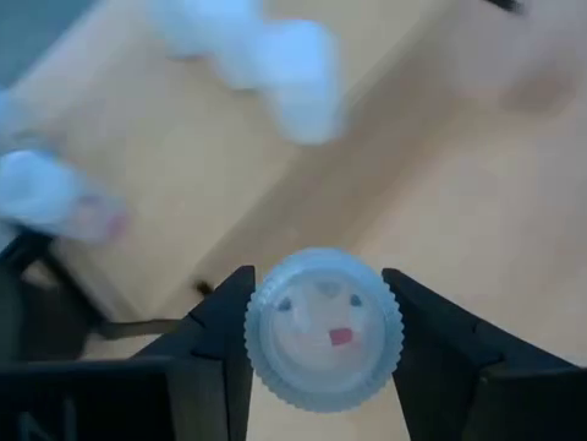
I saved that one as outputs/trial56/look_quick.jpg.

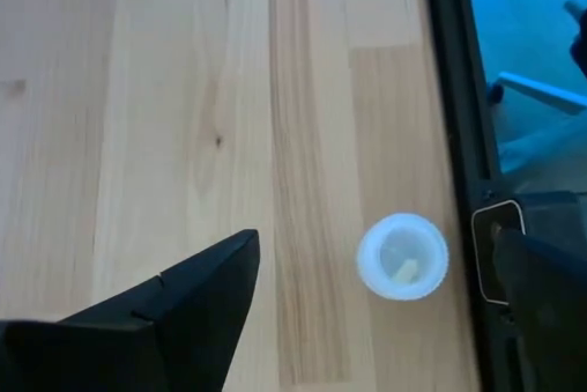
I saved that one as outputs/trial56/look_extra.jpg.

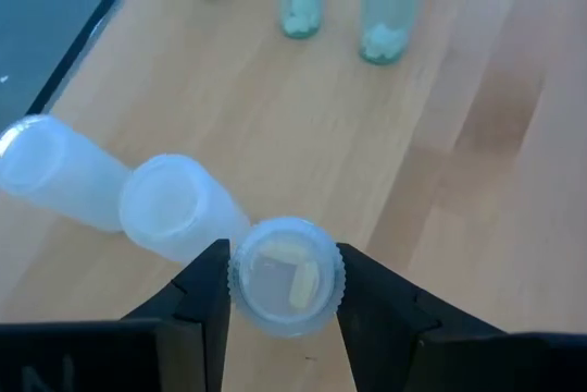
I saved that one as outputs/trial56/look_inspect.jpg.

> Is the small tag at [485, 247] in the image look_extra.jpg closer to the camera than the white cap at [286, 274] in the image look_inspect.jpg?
no
